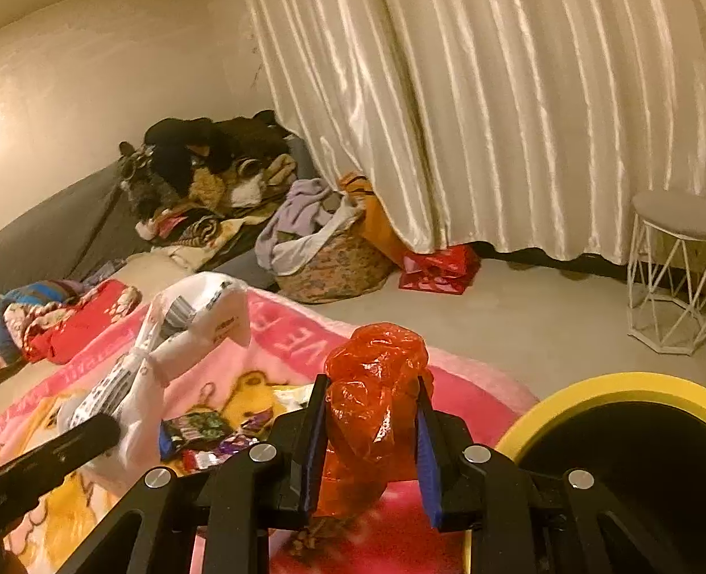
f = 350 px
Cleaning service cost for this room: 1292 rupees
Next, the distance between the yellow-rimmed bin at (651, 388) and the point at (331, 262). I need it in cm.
136
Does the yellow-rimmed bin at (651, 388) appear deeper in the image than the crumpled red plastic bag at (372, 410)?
yes
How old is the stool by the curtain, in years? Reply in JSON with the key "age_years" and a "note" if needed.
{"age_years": null, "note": "The stool's age can't be told from the photo."}
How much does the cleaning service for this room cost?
The cleaning service costs 1292 rupees.
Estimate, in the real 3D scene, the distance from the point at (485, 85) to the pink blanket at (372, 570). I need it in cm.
138
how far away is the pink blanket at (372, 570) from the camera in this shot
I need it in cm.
20
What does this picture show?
A black gripper holds a crumpled orange-red plastic bag over a pink cartoon blanket in a room with piled clothes, shiny pale curtains, a stool and a dark round container with a yellow rim.
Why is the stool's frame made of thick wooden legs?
It isn't; the stool has a thin, pale wire-style frame.
